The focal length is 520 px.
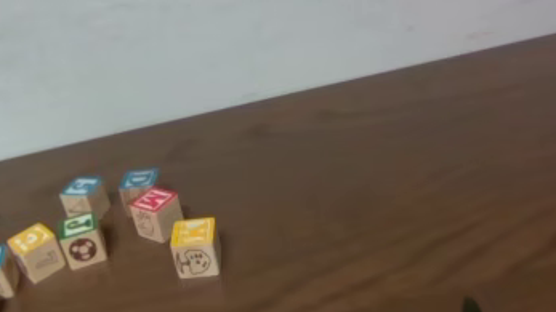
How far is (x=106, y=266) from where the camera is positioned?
1.259 ft

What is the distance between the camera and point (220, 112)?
0.62 meters

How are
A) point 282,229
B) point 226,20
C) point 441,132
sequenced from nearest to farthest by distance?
point 282,229
point 441,132
point 226,20

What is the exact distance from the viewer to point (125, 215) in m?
0.45

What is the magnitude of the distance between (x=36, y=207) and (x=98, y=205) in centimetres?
8.5

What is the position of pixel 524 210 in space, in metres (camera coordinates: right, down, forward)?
(0.170, 0.039, 0.397)

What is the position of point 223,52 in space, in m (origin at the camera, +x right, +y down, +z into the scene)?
(-0.064, -0.118, 0.598)

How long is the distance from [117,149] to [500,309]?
405mm

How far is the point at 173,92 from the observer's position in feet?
1.98

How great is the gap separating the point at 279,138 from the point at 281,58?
12.3 centimetres

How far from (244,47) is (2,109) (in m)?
0.29

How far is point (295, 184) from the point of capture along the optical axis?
0.46m

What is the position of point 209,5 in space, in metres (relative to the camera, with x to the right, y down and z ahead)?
(-0.076, -0.163, 0.571)

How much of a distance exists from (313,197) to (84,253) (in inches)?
7.50

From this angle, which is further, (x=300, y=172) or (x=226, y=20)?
(x=226, y=20)

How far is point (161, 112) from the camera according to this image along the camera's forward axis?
609 mm

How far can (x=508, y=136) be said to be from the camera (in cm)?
49.2

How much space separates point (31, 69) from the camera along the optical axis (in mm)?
547

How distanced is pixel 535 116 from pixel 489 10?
196 mm

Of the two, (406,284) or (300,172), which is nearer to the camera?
(406,284)

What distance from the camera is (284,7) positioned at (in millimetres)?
595

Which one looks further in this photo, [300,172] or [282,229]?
[300,172]

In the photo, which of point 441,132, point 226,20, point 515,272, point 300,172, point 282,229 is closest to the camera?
point 515,272
